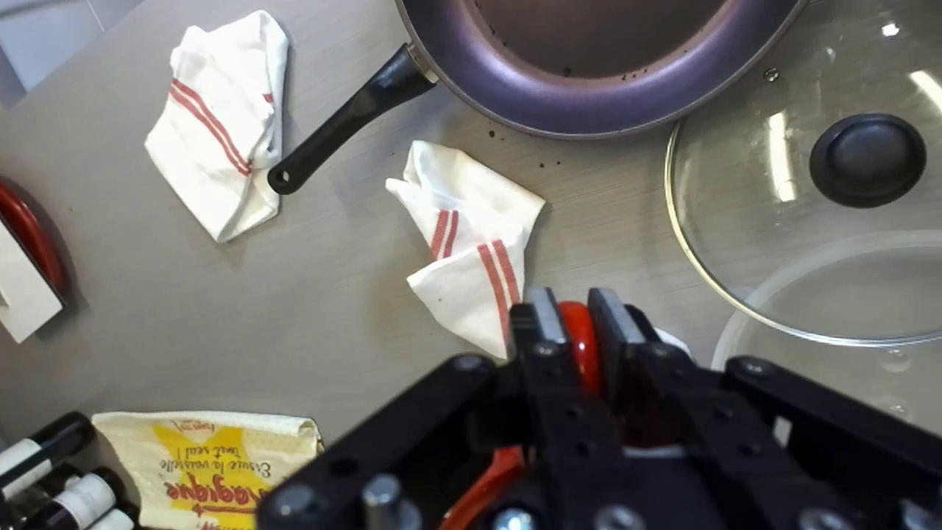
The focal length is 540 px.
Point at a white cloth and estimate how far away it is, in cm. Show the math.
Position in the image: (214, 138)
Edges: (209, 233), (220, 27)
Size in pixels = sqrt((220 - 209)^2 + (233 - 27)^2) = 206 px
Actual size: about 24.5 cm
Depth = focal length * actual size / size in pixels = 540 * 24.5 / 206 = 64.2 cm
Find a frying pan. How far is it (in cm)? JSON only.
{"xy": [574, 68], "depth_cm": 46.1}
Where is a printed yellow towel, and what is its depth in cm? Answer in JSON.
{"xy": [204, 458], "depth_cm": 93.6}
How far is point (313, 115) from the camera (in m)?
0.579
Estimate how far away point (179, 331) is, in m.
0.834
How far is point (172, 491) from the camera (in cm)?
103.3
